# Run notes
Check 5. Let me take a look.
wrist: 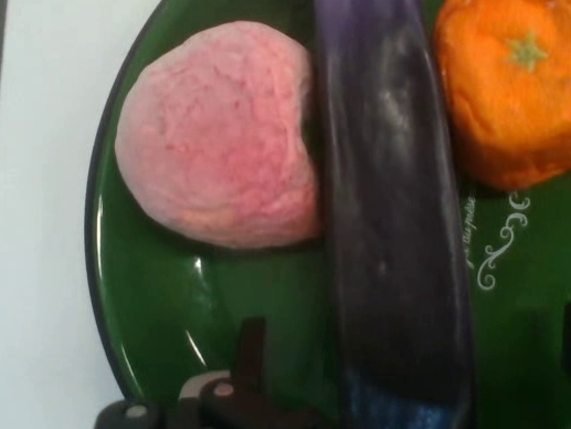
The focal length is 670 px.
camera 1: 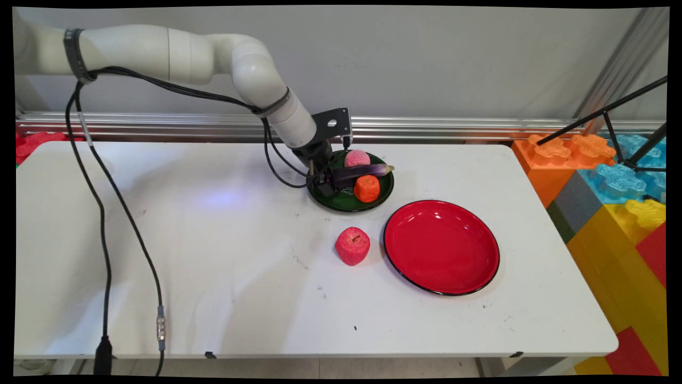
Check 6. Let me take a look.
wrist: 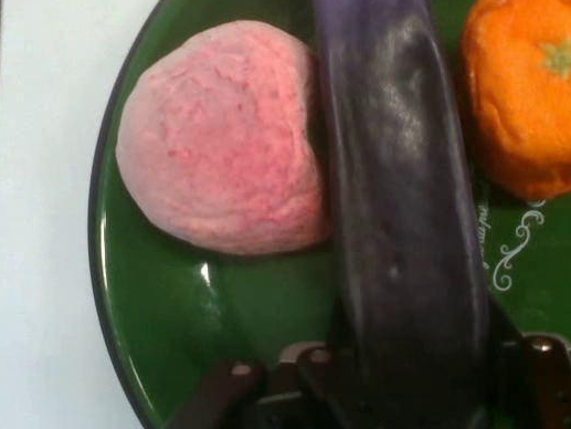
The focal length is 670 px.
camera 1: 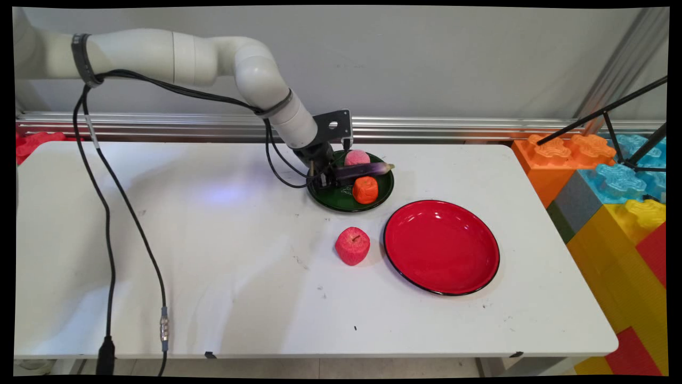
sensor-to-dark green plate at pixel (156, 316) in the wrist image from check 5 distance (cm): 23
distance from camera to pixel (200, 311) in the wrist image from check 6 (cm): 23
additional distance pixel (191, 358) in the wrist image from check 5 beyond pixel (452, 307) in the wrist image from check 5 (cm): 5
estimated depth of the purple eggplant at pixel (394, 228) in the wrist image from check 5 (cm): 18
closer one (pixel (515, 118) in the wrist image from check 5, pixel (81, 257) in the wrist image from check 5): pixel (515, 118) in the wrist image from check 5
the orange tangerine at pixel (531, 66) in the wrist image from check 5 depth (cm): 18
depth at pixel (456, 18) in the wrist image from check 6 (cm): 22
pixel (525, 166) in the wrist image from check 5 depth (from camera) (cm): 19
